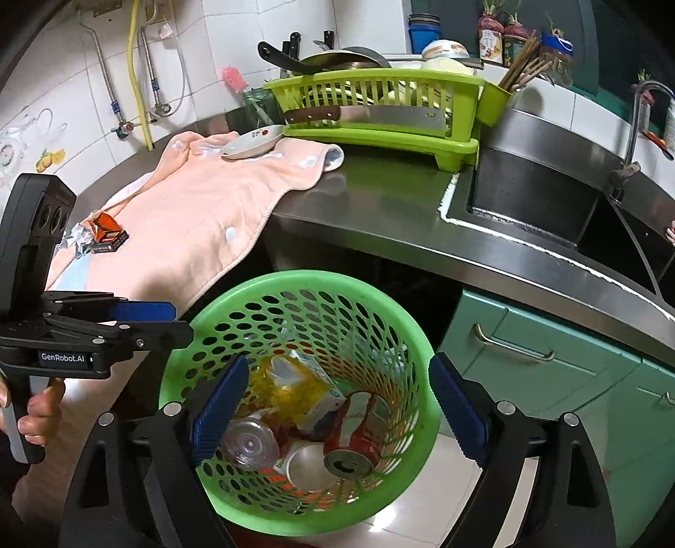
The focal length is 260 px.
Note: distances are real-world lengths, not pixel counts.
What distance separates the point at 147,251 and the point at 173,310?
8.49 inches

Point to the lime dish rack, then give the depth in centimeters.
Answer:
[394, 138], 37.4 centimeters

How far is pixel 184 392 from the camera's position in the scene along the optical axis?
0.753 feet

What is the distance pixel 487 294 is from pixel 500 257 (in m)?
0.05

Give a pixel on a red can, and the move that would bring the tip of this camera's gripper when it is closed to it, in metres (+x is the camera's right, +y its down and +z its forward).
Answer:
[354, 434], offset (0.017, 0.115, 0.107)

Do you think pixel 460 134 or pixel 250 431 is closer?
pixel 250 431

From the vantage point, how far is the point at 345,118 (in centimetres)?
38.9

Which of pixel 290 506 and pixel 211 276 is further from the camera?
pixel 211 276

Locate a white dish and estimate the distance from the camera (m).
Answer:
(252, 141), 0.591 m

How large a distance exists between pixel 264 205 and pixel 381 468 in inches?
14.04

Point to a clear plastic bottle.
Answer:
(251, 441)

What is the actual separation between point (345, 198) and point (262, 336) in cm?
22.1

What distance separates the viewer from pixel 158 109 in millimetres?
490

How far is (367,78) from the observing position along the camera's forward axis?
0.32 metres

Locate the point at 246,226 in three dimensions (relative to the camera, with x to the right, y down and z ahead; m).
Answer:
(-0.132, -0.088, 0.356)

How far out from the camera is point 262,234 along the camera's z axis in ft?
1.44

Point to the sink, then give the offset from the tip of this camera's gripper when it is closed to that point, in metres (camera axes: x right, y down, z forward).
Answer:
(548, 206), offset (0.354, -0.171, 0.181)

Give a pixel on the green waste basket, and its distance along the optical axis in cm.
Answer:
(295, 291), 30.5 cm

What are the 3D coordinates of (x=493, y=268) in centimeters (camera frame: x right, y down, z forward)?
(16.3, -1.9, 23.4)

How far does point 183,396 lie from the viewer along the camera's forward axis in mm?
227

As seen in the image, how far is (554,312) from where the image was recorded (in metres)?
0.21

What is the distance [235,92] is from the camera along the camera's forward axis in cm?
57.9

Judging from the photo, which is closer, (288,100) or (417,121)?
(417,121)
